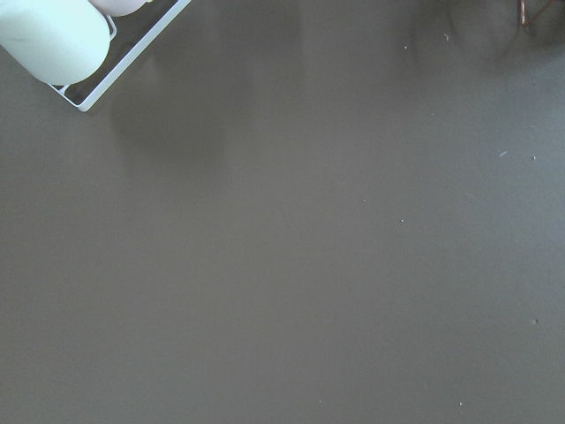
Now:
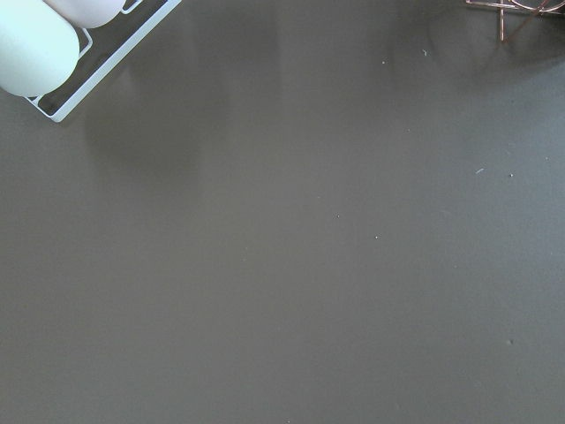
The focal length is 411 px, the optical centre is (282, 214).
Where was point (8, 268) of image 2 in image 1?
[39, 256]
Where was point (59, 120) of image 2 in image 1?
[86, 109]
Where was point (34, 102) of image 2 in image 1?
[61, 92]
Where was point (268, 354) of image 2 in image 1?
[298, 337]
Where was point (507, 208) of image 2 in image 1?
[530, 190]
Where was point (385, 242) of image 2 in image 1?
[410, 226]
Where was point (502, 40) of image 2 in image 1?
[523, 23]
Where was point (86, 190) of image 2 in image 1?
[114, 178]
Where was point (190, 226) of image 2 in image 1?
[218, 213]
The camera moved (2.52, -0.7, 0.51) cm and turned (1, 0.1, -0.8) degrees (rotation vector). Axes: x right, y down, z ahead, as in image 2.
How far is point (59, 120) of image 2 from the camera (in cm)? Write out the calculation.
Match in image 1: (86, 109)
Lens distortion: small
Without the rotation = (86, 109) rotated by (-1, -0.1, 0.8) degrees = (87, 114)
Parallax in x = 87 − 59 = 28 px
Pixels from centre = 87 − 282 = -195 px
Depth = (focal length × move right − pixels from centre × move ahead) / parallax = (411 × 2.52 − (-195) × 0.51) / 28 = (1035.72 − (-99.45)) / 28 = 1135.17 / 28 = 40.5 cm
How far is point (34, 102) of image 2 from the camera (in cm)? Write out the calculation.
Match in image 1: (61, 92)
Lens distortion: small
Without the rotation = (61, 92) rotated by (-1, -0.1, 0.8) degrees = (63, 97)
Parallax in x = 63 − 34 = 29 px
Pixels from centre = 63 − 282 = -219 px
Depth = (focal length × move right − pixels from centre × move ahead) / parallax = (411 × 2.52 − (-219) × 0.51) / 29 = (1035.72 − (-111.69)) / 29 = 1147.41 / 29 = 39.6 cm
